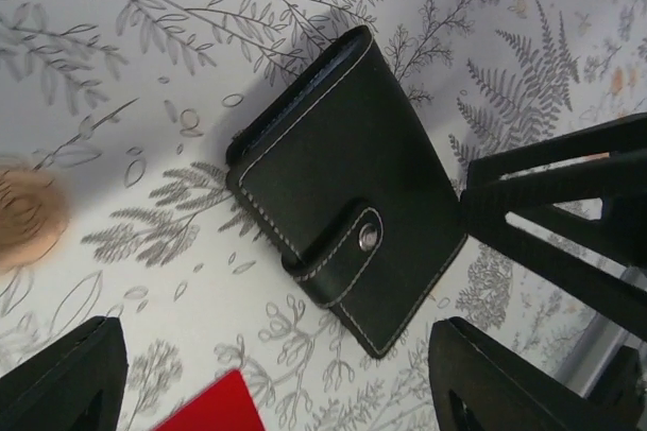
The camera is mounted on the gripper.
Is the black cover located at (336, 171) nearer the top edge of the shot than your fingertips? Yes.
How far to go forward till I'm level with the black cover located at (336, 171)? The black cover located at (336, 171): 7.1 centimetres.
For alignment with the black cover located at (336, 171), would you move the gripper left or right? Right!
